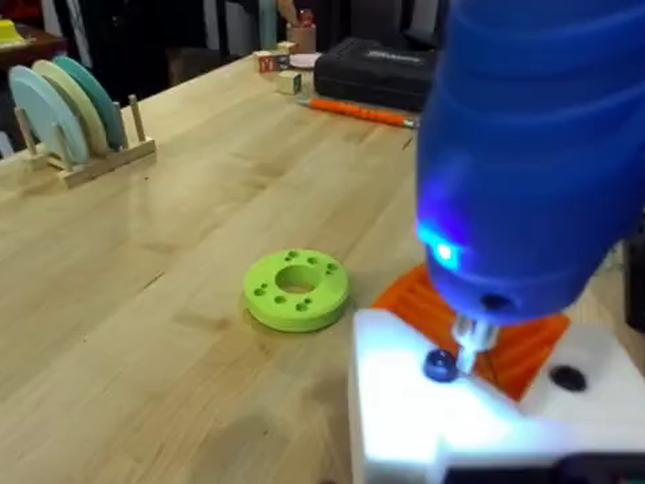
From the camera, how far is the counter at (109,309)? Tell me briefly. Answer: The depth of the counter at (109,309) is 40.6 cm.
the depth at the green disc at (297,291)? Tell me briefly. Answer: From the lens, the green disc at (297,291) is about 42.2 cm away.
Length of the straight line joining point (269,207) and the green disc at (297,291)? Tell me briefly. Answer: The real-world distance between point (269,207) and the green disc at (297,291) is approximately 14.8 cm.
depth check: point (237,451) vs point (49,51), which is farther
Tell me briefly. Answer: Given point (237,451) and point (49,51), the farther one from the lens is point (49,51).
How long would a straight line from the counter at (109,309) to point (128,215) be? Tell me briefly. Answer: A string stretched from the counter at (109,309) to point (128,215) would measure 14.4 cm.
